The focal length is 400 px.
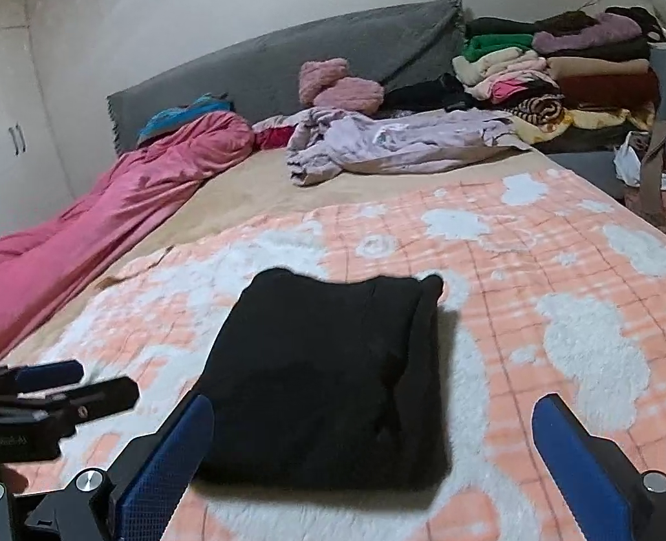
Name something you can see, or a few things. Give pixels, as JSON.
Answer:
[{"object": "lilac garment", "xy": [396, 141]}]

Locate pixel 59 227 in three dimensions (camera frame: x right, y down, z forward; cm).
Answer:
(-96.5, -16.0, 114.3)

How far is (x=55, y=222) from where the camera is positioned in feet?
3.85

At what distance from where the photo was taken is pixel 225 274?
61.7 cm

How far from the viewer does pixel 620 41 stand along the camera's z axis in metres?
1.18

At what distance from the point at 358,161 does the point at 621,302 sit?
0.74 m

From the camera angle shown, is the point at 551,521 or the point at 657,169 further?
the point at 657,169

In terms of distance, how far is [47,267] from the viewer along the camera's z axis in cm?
77.1

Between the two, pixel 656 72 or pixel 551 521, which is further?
pixel 656 72

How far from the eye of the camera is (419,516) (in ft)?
0.68

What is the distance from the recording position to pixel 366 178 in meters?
0.93

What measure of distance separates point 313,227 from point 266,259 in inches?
4.50

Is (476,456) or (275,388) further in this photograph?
(275,388)

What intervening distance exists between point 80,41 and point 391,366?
3.05m

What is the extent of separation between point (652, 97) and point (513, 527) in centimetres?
185.1

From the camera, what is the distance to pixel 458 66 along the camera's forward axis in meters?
1.75

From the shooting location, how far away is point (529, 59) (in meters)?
1.37

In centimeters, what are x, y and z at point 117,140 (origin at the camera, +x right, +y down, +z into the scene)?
(-137.7, -82.2, 214.8)
